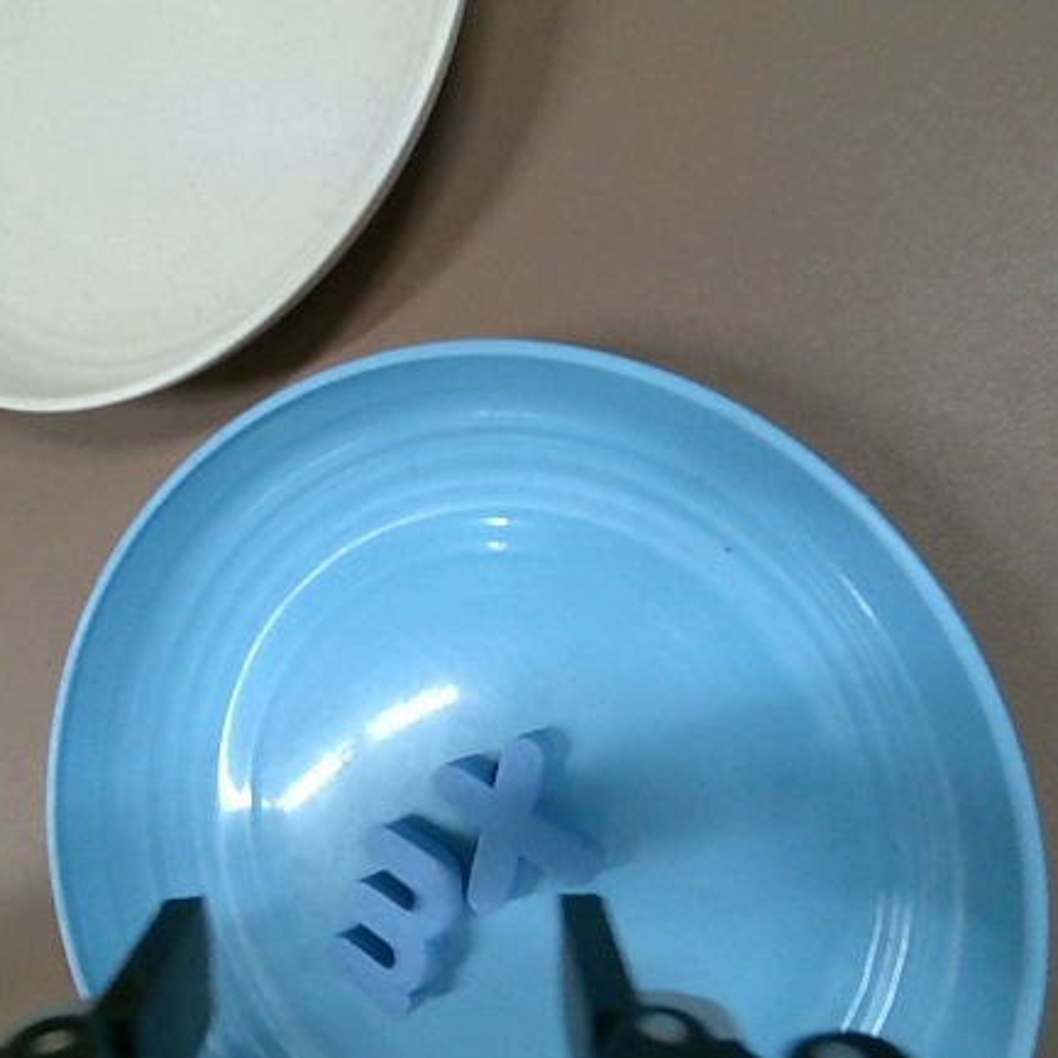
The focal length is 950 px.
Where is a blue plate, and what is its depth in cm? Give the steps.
Pixel: (736, 612)
Endpoints: (49, 793), (1006, 715)
Apparent size = √((1006 − 49)² + (793 − 715)²) = 960 px
True size ≈ 18.9 cm
Distance from the camera = focal length × true size ÷ apparent size = 950 × 18.9 ÷ 960 = 18.7 cm
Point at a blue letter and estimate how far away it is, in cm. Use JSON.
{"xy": [404, 917], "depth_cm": 19.8}
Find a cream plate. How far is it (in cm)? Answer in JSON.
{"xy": [98, 174], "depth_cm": 23.0}
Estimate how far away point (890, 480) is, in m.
0.173
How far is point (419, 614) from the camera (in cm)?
20.2
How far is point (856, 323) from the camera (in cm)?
17.5
